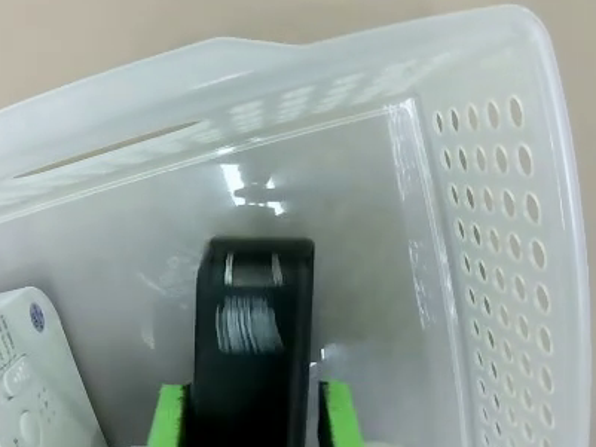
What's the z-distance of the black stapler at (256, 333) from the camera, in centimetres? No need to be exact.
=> around 13 centimetres
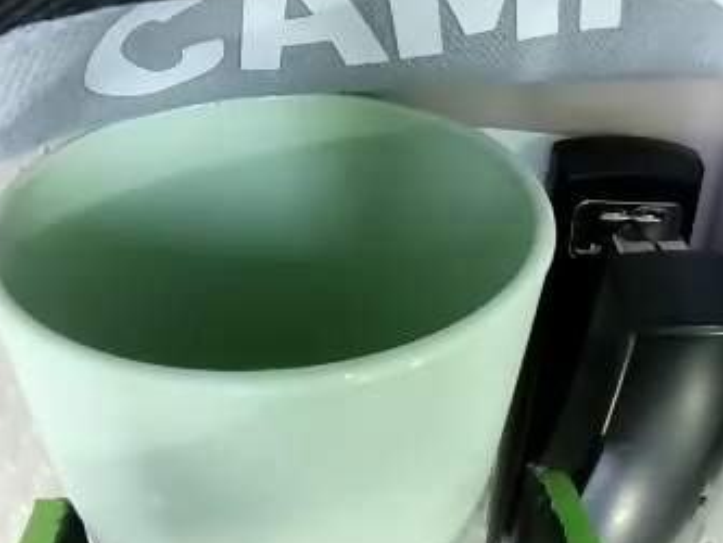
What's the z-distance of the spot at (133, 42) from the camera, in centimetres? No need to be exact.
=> around 12 centimetres
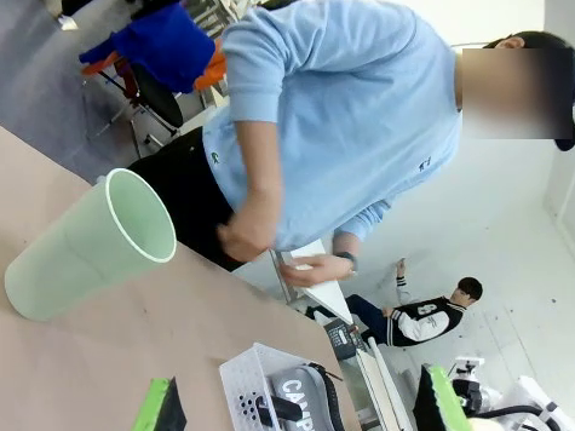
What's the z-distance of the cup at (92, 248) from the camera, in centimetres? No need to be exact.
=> around 31 centimetres
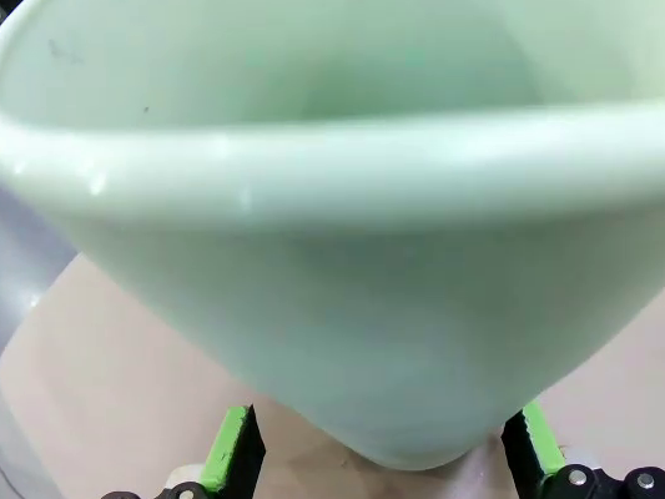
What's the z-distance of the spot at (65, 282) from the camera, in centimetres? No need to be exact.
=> around 22 centimetres
